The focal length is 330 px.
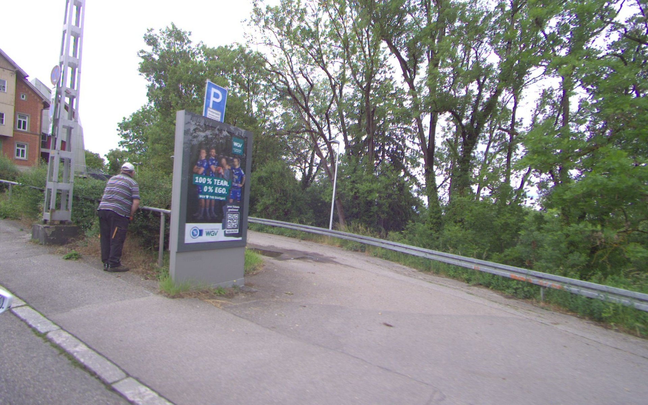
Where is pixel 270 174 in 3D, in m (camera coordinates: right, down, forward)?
(-3.68, -2.38, 22.43)

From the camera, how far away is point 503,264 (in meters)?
11.0

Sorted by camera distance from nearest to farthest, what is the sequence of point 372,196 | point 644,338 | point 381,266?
point 644,338 < point 381,266 < point 372,196

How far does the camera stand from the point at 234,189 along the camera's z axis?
212 inches

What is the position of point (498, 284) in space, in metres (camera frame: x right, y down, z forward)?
(4.80, 1.94, 9.24)

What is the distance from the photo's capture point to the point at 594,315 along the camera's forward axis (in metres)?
6.89

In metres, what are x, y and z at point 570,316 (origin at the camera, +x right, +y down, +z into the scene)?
(5.15, 2.13, 7.00)

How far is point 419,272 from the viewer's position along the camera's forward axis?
37.6 feet

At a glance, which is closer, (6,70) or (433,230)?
(433,230)

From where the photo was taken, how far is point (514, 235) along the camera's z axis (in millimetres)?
11277

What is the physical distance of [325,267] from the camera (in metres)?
10.0

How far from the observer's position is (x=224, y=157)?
5164 mm

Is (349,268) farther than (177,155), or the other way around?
(177,155)

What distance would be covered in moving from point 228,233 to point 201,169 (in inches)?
43.2

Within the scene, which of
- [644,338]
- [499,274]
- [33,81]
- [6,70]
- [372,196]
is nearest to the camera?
[644,338]

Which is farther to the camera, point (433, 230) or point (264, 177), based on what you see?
point (264, 177)

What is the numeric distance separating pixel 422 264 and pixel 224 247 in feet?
28.1

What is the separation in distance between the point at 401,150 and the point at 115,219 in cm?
3473

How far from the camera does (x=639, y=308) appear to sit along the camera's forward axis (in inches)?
245

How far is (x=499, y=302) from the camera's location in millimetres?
7584

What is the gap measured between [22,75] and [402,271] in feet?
162

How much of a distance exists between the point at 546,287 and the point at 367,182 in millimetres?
16704

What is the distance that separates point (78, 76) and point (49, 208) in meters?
2.67
